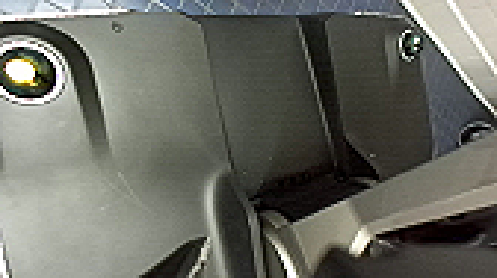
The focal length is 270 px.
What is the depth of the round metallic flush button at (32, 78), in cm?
22.9
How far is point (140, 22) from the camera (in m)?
0.28
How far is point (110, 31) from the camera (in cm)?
26.9
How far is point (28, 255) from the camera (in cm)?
23.5
